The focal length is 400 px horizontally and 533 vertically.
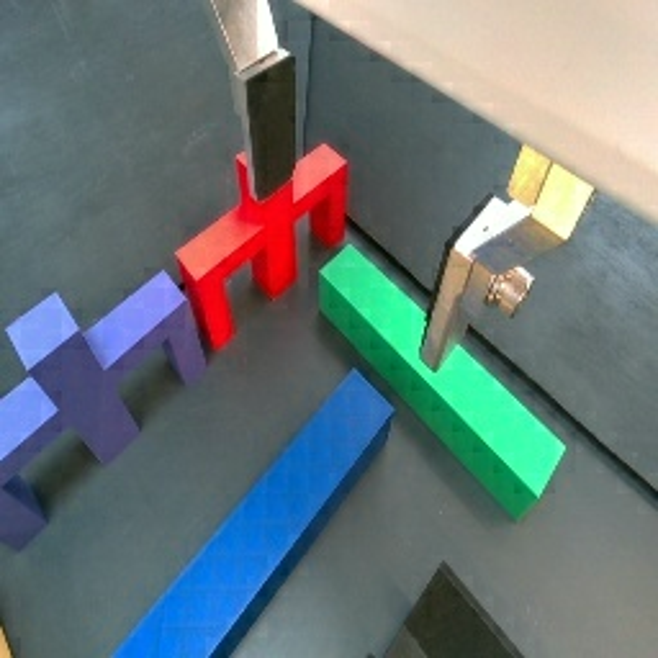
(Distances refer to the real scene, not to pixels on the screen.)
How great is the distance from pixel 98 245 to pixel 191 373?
0.11 m

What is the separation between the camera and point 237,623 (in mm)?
223

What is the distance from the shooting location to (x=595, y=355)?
11.73 inches

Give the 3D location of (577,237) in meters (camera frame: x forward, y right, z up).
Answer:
(0.303, 0.194, 0.054)

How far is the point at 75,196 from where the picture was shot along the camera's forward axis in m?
0.32

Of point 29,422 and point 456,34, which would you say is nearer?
point 456,34

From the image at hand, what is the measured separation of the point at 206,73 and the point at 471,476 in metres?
0.34

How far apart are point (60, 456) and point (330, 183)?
26.7cm

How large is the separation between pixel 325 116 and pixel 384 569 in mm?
328

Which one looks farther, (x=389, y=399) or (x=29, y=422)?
(x=389, y=399)

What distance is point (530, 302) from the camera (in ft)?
1.05

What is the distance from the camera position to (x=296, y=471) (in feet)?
0.84

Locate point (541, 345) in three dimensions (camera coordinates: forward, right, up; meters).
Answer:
(0.317, 0.174, -0.008)

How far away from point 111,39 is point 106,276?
0.14m

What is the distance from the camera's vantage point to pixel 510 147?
32.6 cm

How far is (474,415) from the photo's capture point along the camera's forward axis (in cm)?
27.4

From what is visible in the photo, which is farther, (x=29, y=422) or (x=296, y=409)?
(x=296, y=409)

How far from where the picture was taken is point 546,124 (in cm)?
6.0

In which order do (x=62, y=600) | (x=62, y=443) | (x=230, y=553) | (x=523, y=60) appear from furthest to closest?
(x=62, y=443), (x=62, y=600), (x=230, y=553), (x=523, y=60)

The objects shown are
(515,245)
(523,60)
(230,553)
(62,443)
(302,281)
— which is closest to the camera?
(523,60)

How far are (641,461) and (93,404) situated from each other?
0.38 m

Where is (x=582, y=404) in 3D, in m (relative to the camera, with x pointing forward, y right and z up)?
(0.303, 0.198, -0.042)

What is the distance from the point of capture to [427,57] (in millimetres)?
68
